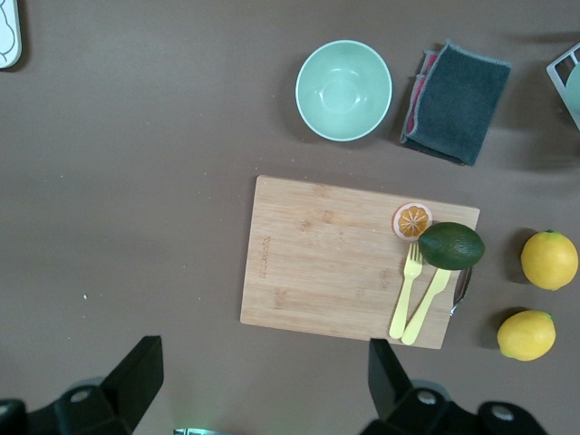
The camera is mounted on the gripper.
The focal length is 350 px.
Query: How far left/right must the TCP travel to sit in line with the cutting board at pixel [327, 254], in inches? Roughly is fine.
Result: 3 inches to the right.
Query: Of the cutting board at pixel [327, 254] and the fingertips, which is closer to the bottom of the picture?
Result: The fingertips.
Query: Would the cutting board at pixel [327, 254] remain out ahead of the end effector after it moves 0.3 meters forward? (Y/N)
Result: Y
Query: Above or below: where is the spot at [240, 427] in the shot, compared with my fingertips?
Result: Below.
